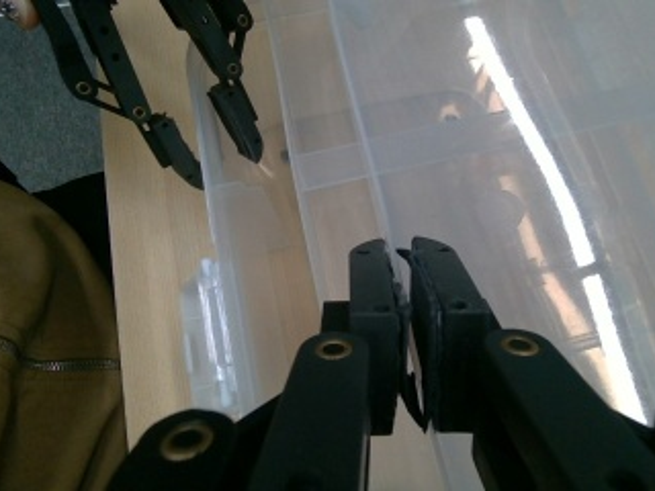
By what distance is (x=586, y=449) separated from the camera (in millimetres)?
48

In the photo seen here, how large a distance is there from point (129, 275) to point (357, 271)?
0.244 meters

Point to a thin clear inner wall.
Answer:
[338, 134]

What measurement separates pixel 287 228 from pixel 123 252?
0.109 metres

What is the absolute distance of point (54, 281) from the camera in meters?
0.326

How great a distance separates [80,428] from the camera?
0.988ft

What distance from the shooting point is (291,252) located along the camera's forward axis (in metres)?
0.297

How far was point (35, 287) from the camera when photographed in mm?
303

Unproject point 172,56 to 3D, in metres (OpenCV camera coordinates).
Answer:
(-0.117, -0.145, 0.347)

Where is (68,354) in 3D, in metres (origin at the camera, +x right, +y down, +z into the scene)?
(-0.177, 0.075, 0.317)

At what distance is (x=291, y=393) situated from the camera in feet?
0.201

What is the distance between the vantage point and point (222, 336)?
0.183m

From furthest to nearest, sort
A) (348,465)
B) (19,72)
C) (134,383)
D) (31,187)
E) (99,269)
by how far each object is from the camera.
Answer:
(19,72)
(31,187)
(99,269)
(134,383)
(348,465)

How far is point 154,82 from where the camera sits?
1.120ft

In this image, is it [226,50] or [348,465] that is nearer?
[348,465]

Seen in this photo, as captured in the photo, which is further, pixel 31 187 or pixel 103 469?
pixel 31 187

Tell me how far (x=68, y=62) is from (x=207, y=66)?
2.36 inches

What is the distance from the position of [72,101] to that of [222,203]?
109.3 centimetres
